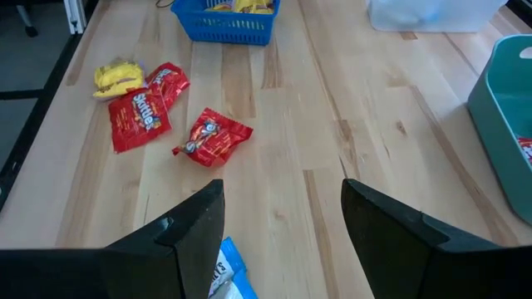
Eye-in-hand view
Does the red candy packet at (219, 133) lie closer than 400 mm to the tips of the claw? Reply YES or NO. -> YES
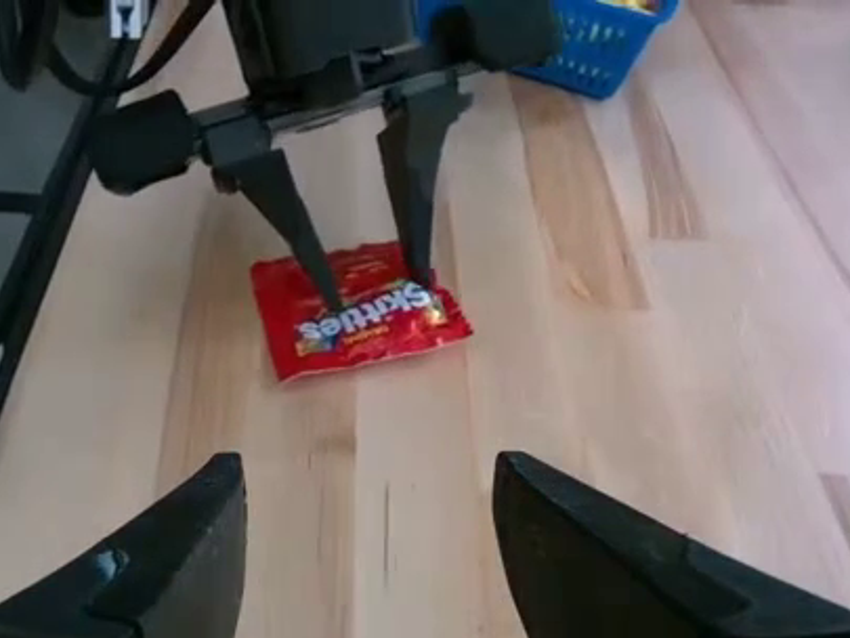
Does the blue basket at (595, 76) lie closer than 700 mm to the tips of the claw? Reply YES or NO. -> YES
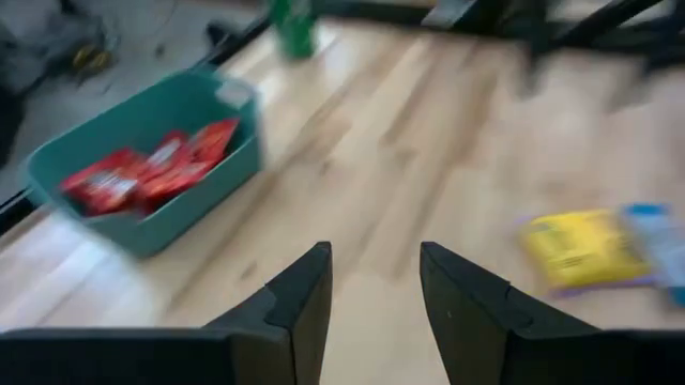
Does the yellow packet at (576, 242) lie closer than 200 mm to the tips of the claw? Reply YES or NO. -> NO
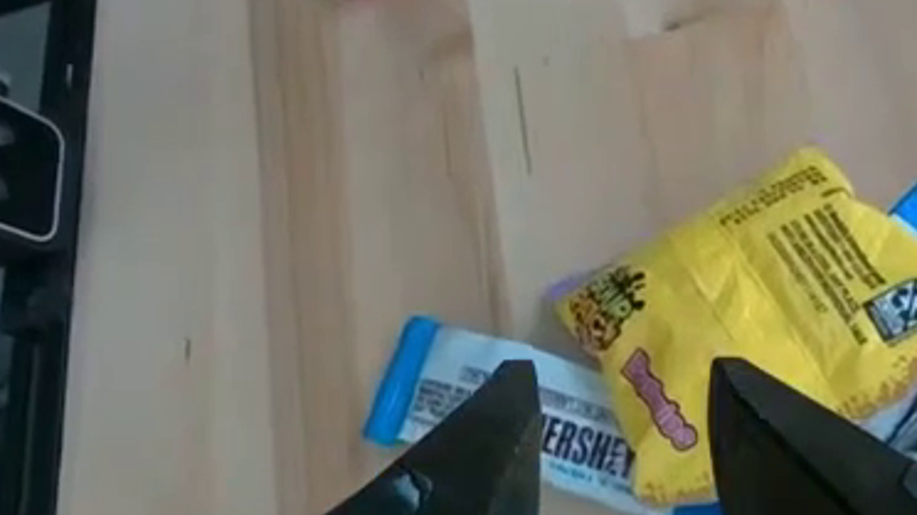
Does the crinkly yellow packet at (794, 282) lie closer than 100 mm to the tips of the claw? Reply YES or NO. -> YES
